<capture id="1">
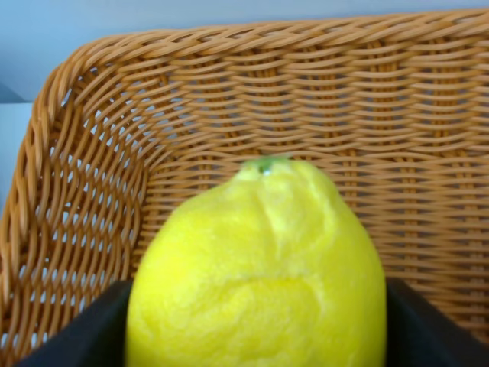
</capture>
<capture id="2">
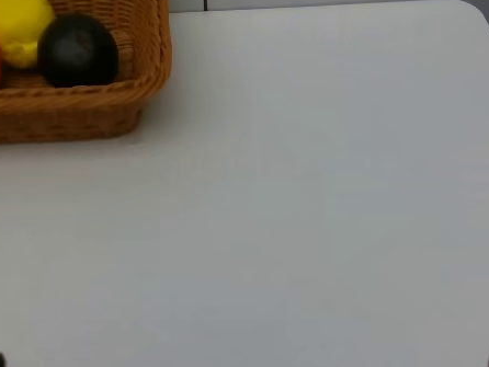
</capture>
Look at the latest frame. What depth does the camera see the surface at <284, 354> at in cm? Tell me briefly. Maybe 39.8 cm.
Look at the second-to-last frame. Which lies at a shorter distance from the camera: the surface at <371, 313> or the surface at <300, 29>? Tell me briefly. That's the surface at <371, 313>.
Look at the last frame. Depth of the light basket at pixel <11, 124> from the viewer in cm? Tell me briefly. It's about 49.8 cm away.
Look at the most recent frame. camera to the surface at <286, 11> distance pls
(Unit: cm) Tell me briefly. That's 66.5 cm.
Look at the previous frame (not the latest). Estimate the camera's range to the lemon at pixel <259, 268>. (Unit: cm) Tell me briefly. 8.9 cm.
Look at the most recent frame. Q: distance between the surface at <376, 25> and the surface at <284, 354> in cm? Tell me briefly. Roughly 37.2 cm in a straight line.
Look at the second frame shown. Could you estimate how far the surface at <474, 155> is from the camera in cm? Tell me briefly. Estimated at 52.4 cm.
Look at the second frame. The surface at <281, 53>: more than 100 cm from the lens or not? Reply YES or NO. NO
